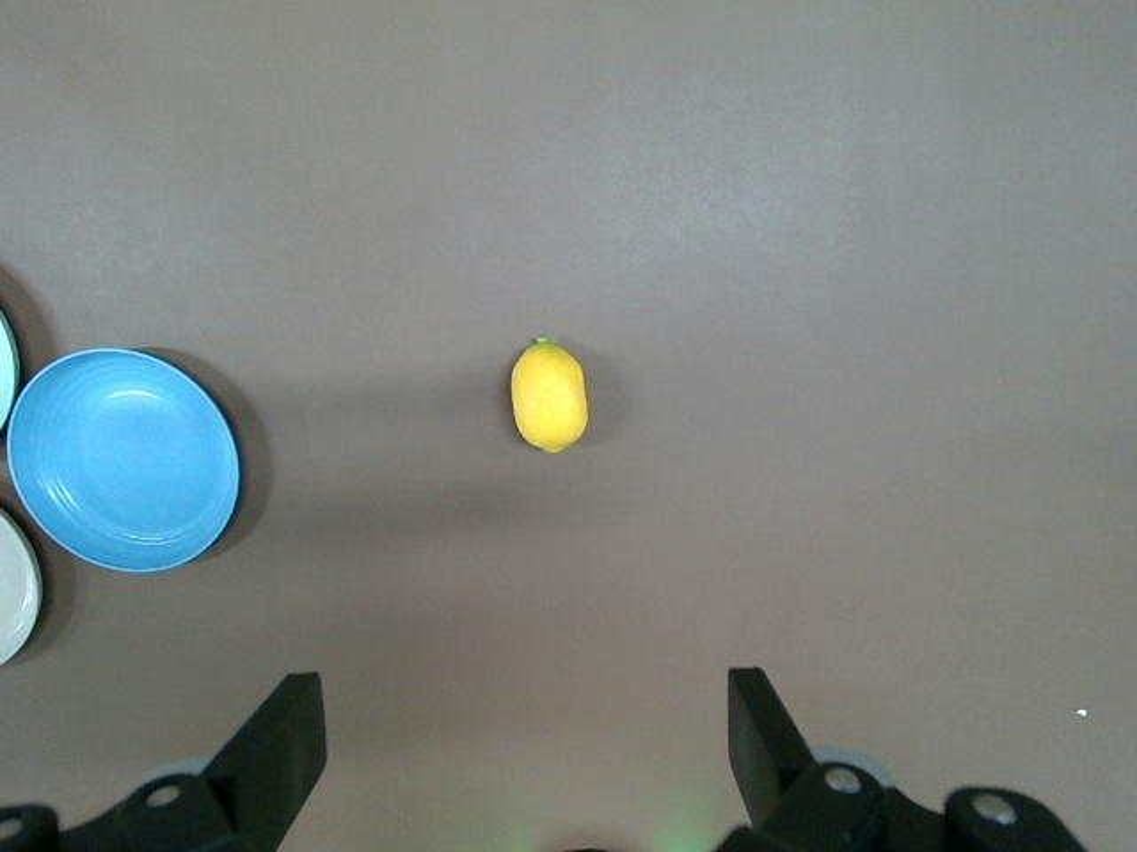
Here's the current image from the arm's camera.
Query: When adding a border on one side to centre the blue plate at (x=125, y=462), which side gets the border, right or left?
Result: left
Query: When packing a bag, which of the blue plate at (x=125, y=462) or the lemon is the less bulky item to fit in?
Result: the lemon
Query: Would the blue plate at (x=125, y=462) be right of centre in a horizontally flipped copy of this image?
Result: yes
